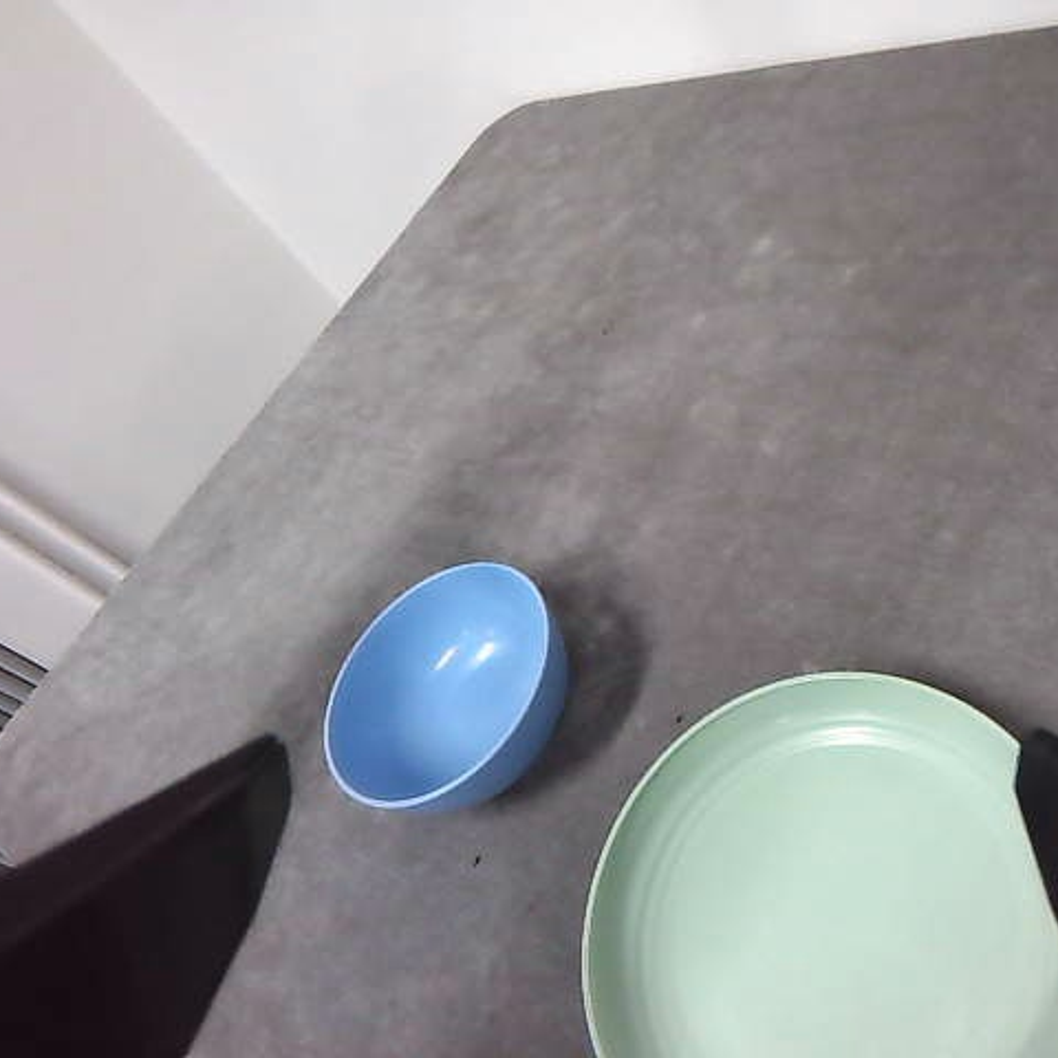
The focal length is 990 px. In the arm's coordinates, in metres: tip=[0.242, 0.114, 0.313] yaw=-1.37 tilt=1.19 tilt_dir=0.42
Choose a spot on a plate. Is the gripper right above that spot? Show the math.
Plate: pixel (834, 871)
Spot straight below the gripper: below the image
Error right in the image ≈ -0.070 m
Error up in the image ≈ 0.114 m
Image right, in the arm's axes = (cos(yaw), sin(yaw)) = (cos(-1.37), sin(-1.37)) = (0.199, -0.980)
Image up, in the arm's axes = (-sin(yaw), cos(yaw)) = (0.980, 0.199)
Move = error right × image right + error up × image up = -0.070 × (0.199, -0.980) + 0.114 × (0.980, 0.199) = (0.098, 0.091) m
Goal = tip + move = (0.242, 0.114) + (0.098, 0.091) = (0.340, 0.205) m
Length of the move = √(0.098² + 0.091²) = 0.134 m
Lined up (within 0.02 m)? 0.134 ≥ 0.02, so no
